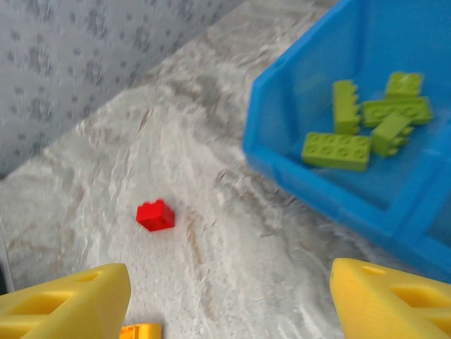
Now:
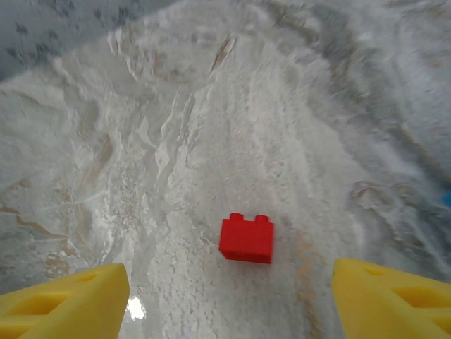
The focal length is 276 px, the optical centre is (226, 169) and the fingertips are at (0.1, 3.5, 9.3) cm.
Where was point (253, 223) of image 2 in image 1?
[153, 203]
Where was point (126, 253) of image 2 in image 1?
[95, 246]
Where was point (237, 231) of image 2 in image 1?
[145, 209]
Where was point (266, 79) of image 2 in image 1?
[170, 128]
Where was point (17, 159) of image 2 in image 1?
[27, 214]
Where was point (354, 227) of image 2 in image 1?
[217, 196]
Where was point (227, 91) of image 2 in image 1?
[148, 141]
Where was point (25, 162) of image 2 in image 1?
[32, 214]
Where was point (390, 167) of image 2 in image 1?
[238, 157]
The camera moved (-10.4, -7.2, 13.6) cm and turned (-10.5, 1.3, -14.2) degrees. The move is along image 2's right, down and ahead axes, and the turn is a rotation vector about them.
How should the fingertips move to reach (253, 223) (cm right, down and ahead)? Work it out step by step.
Same point in image 1: (153, 203)
Lens distortion: small
With the camera's turn undone = (153, 203) rotated by (10.5, -1.3, 14.2) degrees = (146, 133)
Shift in x = 146 − 253 = -107 px
Pixels from centre = 146 − 226 = -80 px
Depth = (focal length × move right − pixels from centre × move ahead) / shift = (276 × (-10.4) − (-80) × 13.6) / (-107) = (-2870.4 − (-1088)) / (-107) = -1782.4 / (-107) = 16.7 cm
Right of the camera = (x − centre x) × depth / focal length = (253 − 226) × 16.7 / 276 = 1.6 cm
Down from the camera = (y − centre y) × depth / focal length = (223 − 169) × 16.7 / 276 = 3.3 cm
From the fingertips = (right, down, depth) − fingertips = (1.6, 3.3, 16.7) − (0.1, 3.5, 9.3) = (1.5, -0.2, 7.4) cm
Is that point where the fingertips would close? no
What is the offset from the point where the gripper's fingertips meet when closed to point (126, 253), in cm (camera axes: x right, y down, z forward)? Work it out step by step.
Same point in image 1: (95, 246)
Lens distortion: small
With the camera's turn undone = (95, 246) rotated by (10.5, -1.3, 14.2) degrees = (82, 160)
Shift in y = 160 − 253 = -93 px
Pixels from centre = 160 − 169 = -9 px
Depth = (focal length × move down − pixels from centre × move ahead) / shift = (276 × (-7.2) − (-9) × 13.6) / (-93) = (-1987.2 − (-122.4)) / (-93) = -1864.8 / (-93) = 20.1 cm
Right of the camera = (x − centre x) × depth / focal length = (126 − 226) × 20.1 / 276 = -7.3 cm
Down from the camera = (y − centre y) × depth / focal length = (253 − 169) × 20.1 / 276 = 6.1 cm
From the fingertips = (right, down, depth) − fingertips = (-7.3, 6.1, 20.1) − (0.1, 3.5, 9.3) = (-7.4, 2.6, 10.8) cm
Is that point where the fingertips would close? no
